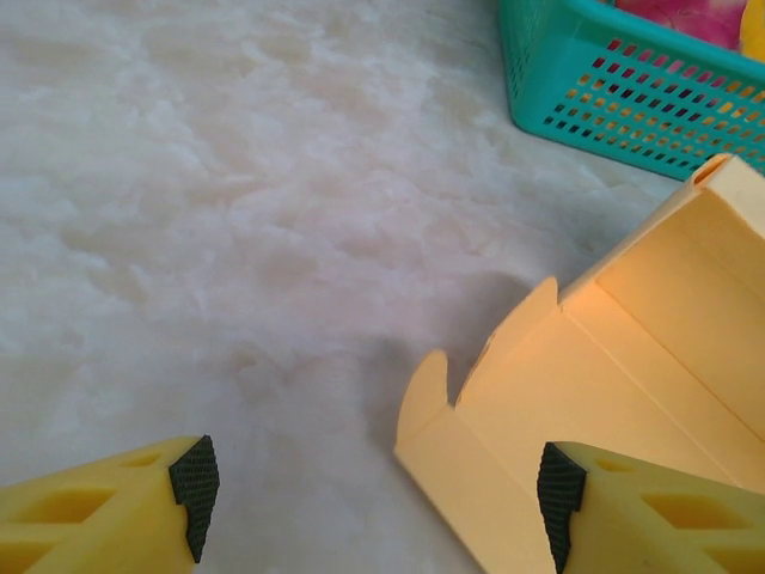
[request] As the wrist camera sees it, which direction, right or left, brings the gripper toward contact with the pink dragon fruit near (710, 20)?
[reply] Right.
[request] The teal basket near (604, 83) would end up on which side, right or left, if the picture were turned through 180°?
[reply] Left.
